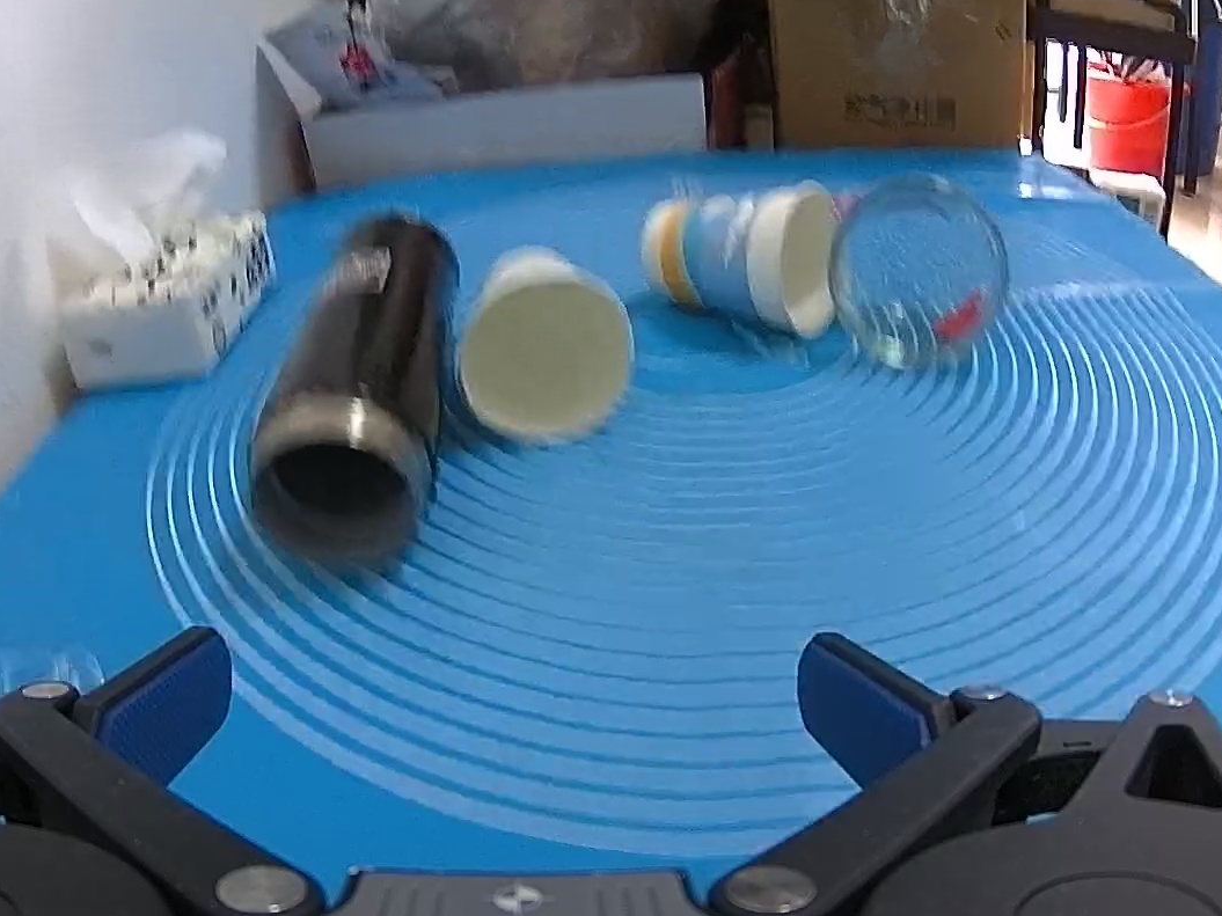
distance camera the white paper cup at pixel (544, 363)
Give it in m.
0.339 m.
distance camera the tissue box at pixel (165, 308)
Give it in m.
0.425 m.
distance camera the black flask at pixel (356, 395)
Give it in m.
0.278 m.
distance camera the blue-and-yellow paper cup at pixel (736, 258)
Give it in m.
0.383 m.
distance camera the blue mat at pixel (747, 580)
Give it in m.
0.266 m.
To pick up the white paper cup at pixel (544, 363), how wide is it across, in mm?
71 mm.
